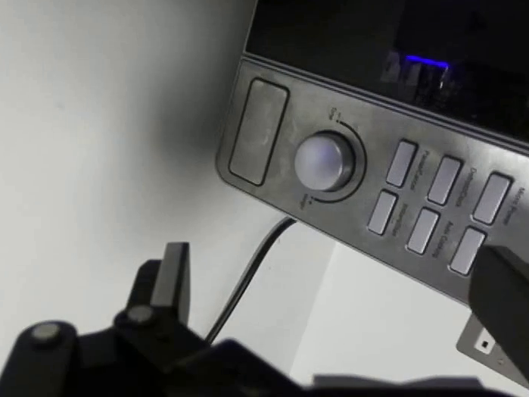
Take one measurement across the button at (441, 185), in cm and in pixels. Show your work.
Real span ≈ 2.2 cm
Edge pixels: (435, 203), (453, 158)
Span in pixels = √((453 − 435)² + (203 − 158)²) = 48 px
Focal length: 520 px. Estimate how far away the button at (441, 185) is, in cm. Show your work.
Distance = focal length × real span ÷ span in pixels = 520 × 2.2 ÷ 48 = 23.8 cm
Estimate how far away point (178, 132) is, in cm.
30.7
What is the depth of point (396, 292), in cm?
58.7
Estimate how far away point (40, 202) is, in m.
0.250
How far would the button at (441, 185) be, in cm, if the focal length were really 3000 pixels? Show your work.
Distance = focal length × real span ÷ span in pixels = 3000 × 2.2 ÷ 48 = 137.5 cm
